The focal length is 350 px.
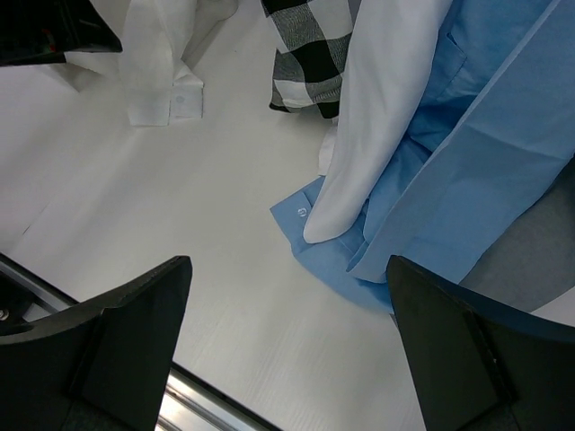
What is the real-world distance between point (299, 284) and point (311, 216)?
3.21 inches

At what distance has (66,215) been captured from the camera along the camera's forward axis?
0.483 meters

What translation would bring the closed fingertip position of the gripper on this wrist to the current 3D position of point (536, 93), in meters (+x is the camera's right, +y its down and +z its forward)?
(0.133, -0.087, 0.037)

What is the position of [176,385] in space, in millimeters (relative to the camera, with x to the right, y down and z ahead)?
(-126, 183, 384)

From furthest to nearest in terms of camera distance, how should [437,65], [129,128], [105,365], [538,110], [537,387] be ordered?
[129,128] → [437,65] → [538,110] → [105,365] → [537,387]

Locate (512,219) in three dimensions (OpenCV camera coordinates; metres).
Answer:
(0.191, 0.000, 0.300)

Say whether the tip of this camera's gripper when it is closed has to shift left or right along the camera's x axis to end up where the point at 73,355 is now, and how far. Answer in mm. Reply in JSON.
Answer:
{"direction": "left", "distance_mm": 43}

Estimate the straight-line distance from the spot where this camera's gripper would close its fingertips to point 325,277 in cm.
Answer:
23.9

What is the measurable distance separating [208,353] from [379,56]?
34.0cm

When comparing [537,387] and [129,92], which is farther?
[129,92]

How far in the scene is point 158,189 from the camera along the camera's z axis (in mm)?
479

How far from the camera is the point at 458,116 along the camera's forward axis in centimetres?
31.8

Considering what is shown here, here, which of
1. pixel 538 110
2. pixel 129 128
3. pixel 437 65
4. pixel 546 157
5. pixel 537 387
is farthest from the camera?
pixel 129 128

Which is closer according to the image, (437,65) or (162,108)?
(437,65)

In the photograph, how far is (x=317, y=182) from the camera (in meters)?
0.446

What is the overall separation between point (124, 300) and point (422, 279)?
0.293ft

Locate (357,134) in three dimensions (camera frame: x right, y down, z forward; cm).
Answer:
(6.0, -7.8, 32.1)

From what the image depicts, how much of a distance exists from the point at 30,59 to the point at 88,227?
208 mm

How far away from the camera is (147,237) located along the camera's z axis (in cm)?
45.4

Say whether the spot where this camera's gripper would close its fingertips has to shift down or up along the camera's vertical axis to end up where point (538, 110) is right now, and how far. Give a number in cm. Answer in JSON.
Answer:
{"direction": "up", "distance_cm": 8.1}

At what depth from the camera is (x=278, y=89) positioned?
39.0cm

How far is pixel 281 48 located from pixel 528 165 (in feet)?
0.776

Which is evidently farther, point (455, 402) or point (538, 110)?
point (538, 110)

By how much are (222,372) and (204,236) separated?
16.2cm

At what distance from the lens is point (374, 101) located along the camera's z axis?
0.922ft

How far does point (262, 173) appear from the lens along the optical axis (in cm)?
46.6

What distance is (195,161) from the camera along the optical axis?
0.488 metres
